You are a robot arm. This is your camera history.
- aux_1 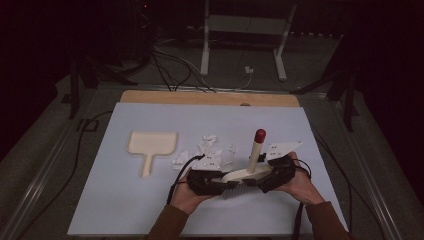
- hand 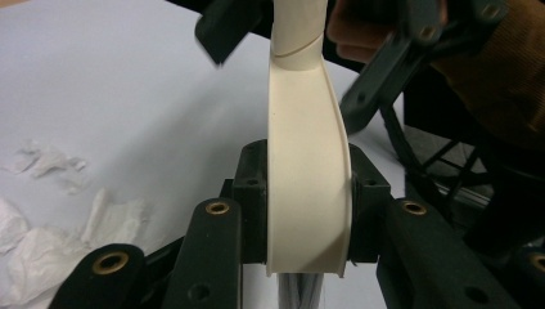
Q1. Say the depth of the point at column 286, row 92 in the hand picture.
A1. 0.100 m

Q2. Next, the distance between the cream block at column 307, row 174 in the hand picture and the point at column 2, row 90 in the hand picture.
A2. 0.307 m

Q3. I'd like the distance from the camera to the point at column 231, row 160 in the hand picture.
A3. 0.251 m

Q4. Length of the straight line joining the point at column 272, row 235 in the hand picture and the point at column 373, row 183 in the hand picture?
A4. 0.032 m

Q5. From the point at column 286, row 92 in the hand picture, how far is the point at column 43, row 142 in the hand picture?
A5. 0.224 m

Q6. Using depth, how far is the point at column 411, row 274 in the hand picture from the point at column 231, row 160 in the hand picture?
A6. 0.207 m

